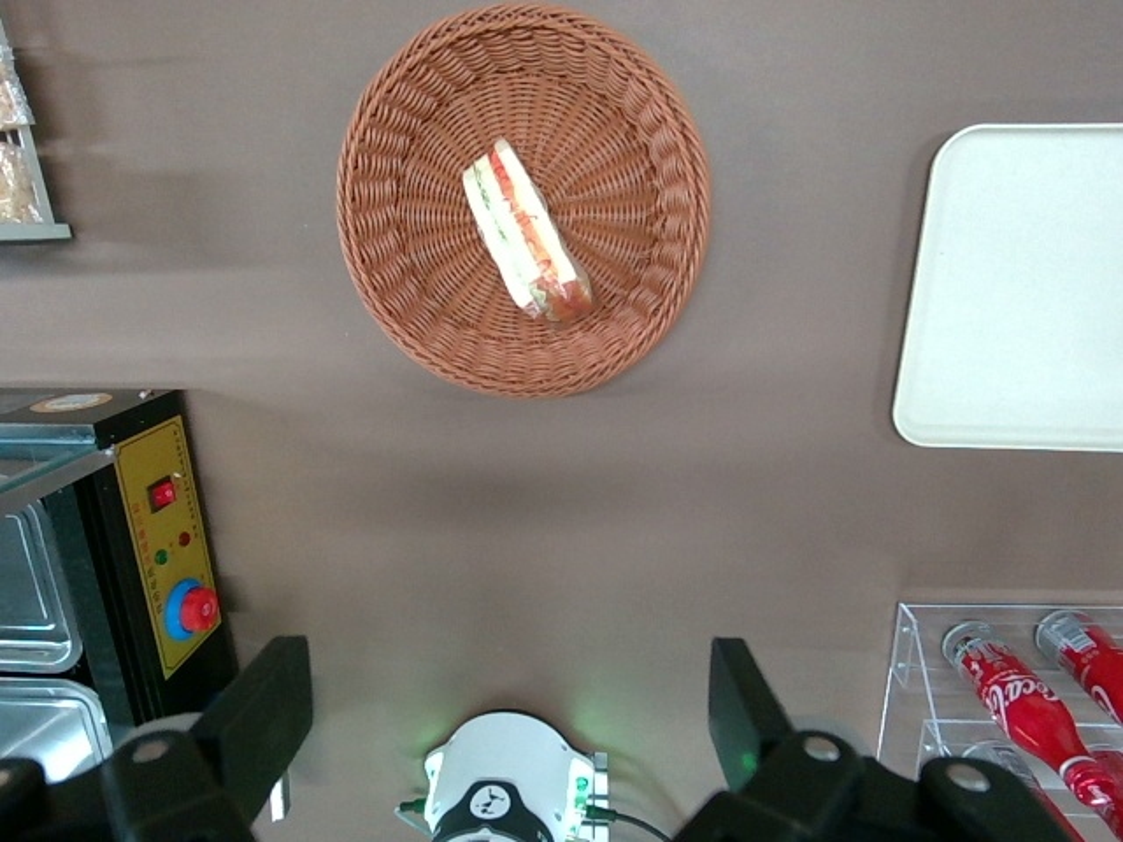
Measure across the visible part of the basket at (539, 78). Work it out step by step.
Physical size ≈ 29.1 cm
Opposite edges: (337, 201), (708, 201)
Size in pixels = 708 - 337 = 371 px
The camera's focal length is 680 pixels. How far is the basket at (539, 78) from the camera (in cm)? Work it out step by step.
Depth = focal length · physical size / size in pixels = 680 · 29.1 / 371 = 53.3 cm
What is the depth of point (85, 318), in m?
0.641
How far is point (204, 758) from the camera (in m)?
0.109
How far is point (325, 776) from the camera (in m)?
0.793
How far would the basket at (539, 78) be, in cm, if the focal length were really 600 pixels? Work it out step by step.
Depth = focal length · physical size / size in pixels = 600 · 29.1 / 371 = 47.1 cm
